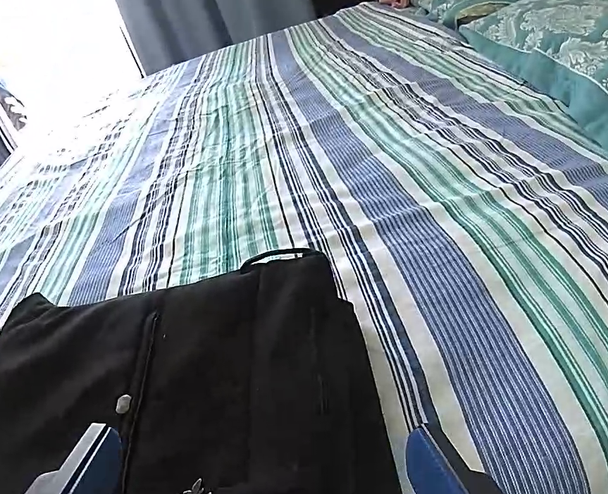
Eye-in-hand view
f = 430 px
quick q: the point at (430, 267) under 18 cm from the cam?
(A) No
(B) Yes
A
Please estimate how far the point at (287, 146) lies from the point at (87, 132).
(A) 20.5 cm
(B) 10.3 cm
(C) 82.2 cm
(D) 41.1 cm
C
Determine the distance from the point at (57, 82) to the point at (268, 127).
(A) 303.0 cm
(B) 154.0 cm
(C) 1172.3 cm
(D) 596.0 cm
A
Can you tell if the point at (29, 400) is closer to the camera than the point at (80, 15)?
(A) No
(B) Yes
B
the camera and the point at (87, 132) more than 210 cm apart?
(A) No
(B) Yes
A
what depth is the point at (268, 127) at
(A) 71.5 cm
(B) 119.5 cm
(C) 199.6 cm
(D) 333.5 cm
A
The point at (57, 82) or the point at (287, 146): which one is farther away from the camera?
(A) the point at (57, 82)
(B) the point at (287, 146)
A
How much distance lies between the point at (430, 267) and the point at (80, 15), point to point?
(A) 75.6 cm
(B) 335.0 cm
(C) 159.2 cm
(D) 35.9 cm
B
